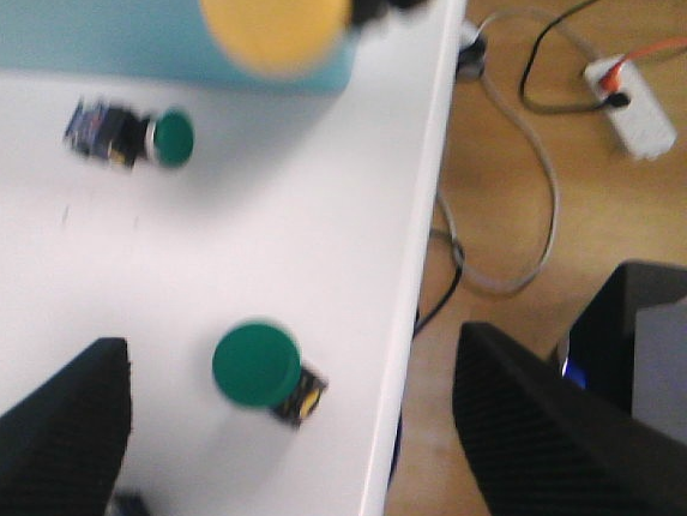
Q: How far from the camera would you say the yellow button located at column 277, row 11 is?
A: about 5.3 inches
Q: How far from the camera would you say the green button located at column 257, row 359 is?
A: about 9.6 inches
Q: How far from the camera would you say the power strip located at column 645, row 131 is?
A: about 42.9 inches
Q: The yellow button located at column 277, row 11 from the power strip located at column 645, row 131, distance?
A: about 45.3 inches
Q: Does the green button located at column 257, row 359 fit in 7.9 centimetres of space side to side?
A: yes
